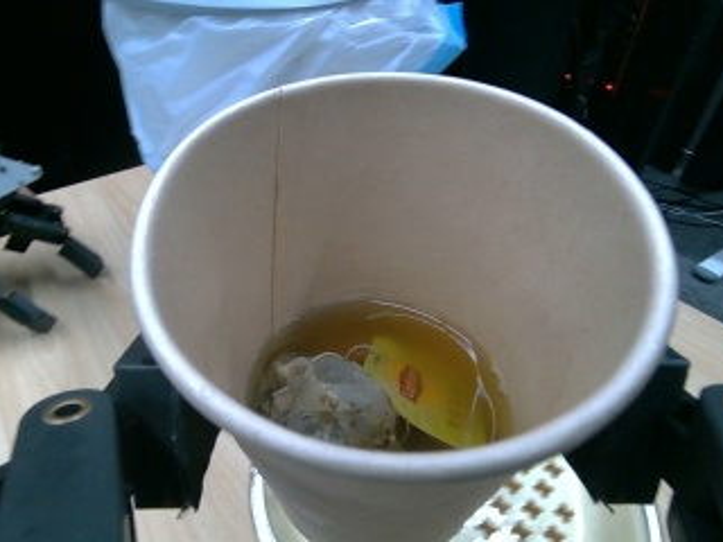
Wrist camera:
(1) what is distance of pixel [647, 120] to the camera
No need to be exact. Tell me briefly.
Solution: 1932 mm from the camera.
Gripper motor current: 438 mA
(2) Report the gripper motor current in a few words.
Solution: 438 mA
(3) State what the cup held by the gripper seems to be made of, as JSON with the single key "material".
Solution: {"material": "paper"}
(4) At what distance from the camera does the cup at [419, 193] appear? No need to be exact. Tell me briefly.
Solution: Somewhere near 104 mm.
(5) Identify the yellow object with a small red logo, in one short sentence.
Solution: It is the tag of a tea bag.
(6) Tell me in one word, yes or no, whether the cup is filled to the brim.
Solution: No
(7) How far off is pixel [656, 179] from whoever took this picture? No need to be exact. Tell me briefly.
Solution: Depth: 1989 mm.
